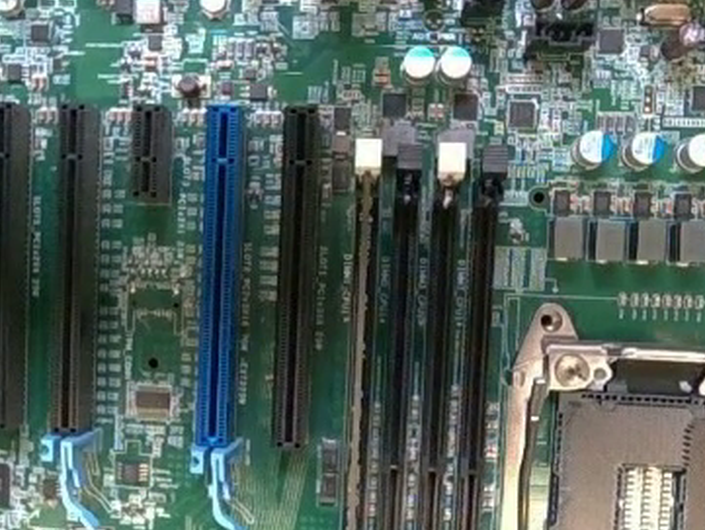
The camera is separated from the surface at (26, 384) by 21 centimeters.
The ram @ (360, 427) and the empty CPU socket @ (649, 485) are 8 centimeters apart.
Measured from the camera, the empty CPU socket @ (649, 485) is 21 centimeters away.
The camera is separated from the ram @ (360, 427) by 21 centimeters.
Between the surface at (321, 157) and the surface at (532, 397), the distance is 9 centimeters.
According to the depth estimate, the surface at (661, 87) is 21 centimeters from the camera.
